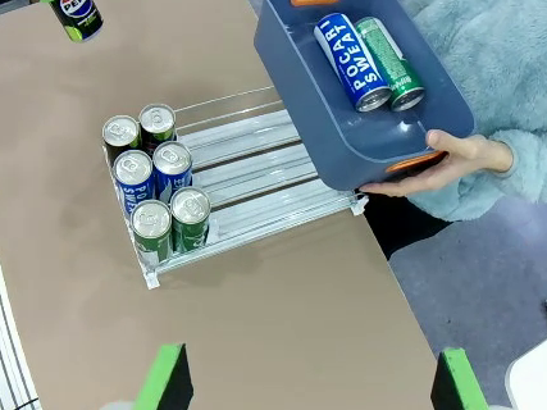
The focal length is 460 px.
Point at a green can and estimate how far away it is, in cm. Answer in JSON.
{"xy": [388, 62], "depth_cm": 56.9}
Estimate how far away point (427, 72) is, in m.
0.58
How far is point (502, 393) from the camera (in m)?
1.70
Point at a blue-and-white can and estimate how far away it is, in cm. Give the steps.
Location: (347, 59)
Edge pixels: (335, 71), (369, 52)
Size in pixels = √((369 - 335)² + (71 - 52)²) = 39 px
Real size ≈ 5.1 cm
Depth = focal length · real size / size in pixels = 460 · 5.1 / 39 = 60.2 cm
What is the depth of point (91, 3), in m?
0.51
